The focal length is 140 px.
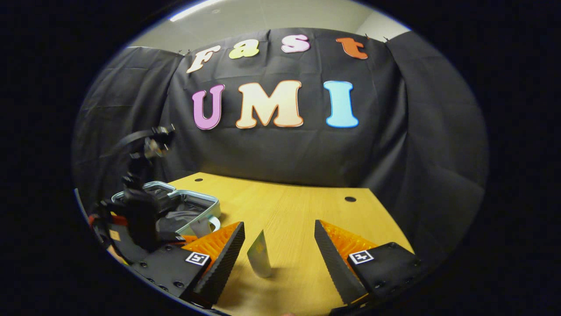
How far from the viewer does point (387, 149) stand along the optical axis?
1.069 ft

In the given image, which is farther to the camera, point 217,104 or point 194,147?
point 194,147

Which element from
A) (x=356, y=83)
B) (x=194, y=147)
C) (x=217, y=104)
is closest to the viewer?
(x=356, y=83)

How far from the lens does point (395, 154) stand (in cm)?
32.5

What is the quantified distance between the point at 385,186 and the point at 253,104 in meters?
0.491

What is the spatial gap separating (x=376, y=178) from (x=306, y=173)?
0.225m

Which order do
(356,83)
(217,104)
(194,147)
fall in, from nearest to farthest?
(356,83)
(217,104)
(194,147)

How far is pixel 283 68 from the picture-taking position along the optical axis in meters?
0.322

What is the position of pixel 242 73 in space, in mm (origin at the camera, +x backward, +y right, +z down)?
(-340, -116, -306)

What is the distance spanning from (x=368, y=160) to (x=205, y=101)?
1.767 feet

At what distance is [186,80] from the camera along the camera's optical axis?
14.70 inches

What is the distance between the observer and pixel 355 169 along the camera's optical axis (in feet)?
1.161

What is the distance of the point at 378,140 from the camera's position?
0.321 m

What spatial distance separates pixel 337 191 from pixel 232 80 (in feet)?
1.688

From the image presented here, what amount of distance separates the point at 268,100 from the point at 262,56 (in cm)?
19.7

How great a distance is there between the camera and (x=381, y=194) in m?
0.365

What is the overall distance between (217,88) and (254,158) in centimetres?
28.5

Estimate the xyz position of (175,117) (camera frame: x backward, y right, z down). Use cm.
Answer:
(-42.4, -41.9, -19.9)

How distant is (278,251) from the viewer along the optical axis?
23.0 cm

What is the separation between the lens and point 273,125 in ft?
1.158

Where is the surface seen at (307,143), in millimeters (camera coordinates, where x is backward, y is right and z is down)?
(-348, 71, -53)

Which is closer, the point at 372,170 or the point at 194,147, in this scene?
the point at 372,170

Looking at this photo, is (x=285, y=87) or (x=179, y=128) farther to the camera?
(x=179, y=128)
